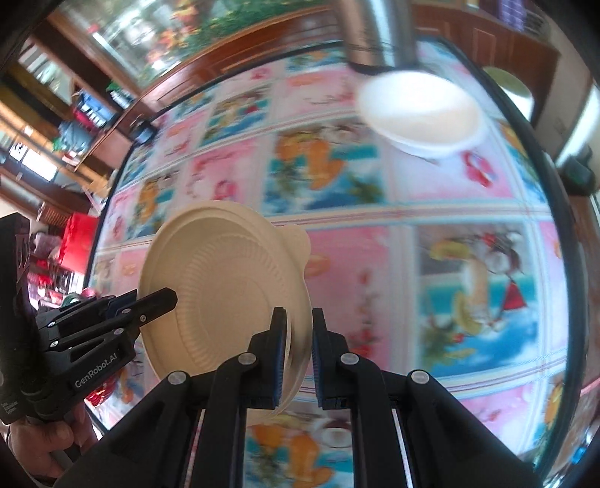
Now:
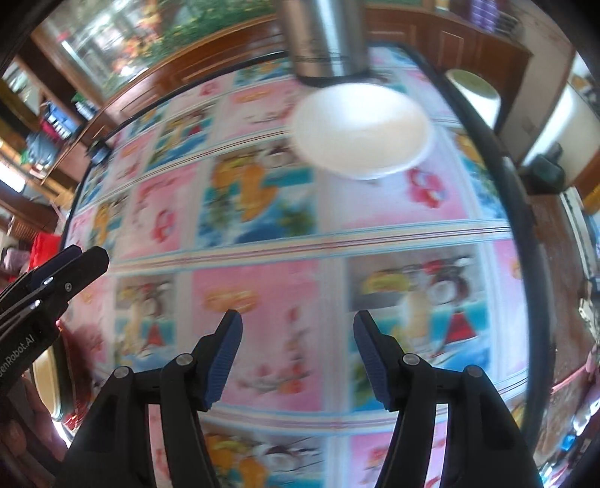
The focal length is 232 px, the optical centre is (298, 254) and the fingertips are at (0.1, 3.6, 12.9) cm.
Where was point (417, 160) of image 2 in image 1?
[472, 143]
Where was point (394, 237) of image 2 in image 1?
[455, 209]
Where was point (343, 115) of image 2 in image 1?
[406, 98]
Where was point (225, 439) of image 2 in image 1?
[279, 413]
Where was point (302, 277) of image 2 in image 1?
[373, 242]
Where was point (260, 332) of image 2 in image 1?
[331, 294]
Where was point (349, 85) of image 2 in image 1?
[406, 72]
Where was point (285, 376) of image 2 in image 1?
[355, 341]
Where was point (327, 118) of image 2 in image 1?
[388, 101]
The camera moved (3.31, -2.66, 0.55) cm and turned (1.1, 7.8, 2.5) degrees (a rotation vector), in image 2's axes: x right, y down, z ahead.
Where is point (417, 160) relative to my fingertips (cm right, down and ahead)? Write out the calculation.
Same point in image 1: (472, 143)
Lens distortion: too large to triangulate
Depth ≈ 14.7 cm
Right of the camera ≈ 9.0 cm
Down from the camera ≈ -7.1 cm
From the fingertips = (right, down, depth) - fingertips = (9.0, -7.1, 14.7) - (0.1, 3.6, 12.9) = (8.9, -10.7, 1.8) cm
Is that point where the fingertips would close? no
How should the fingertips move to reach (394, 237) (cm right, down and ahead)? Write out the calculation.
Same point in image 1: (455, 209)
Lens distortion: too large to triangulate
Depth ≈ 17.7 cm
Right of the camera ≈ 7.9 cm
Down from the camera ≈ -1.4 cm
From the fingertips = (right, down, depth) - fingertips = (7.9, -1.4, 17.7) - (0.1, 3.6, 12.9) = (7.8, -5.0, 4.8) cm
Is that point where the fingertips would close? no
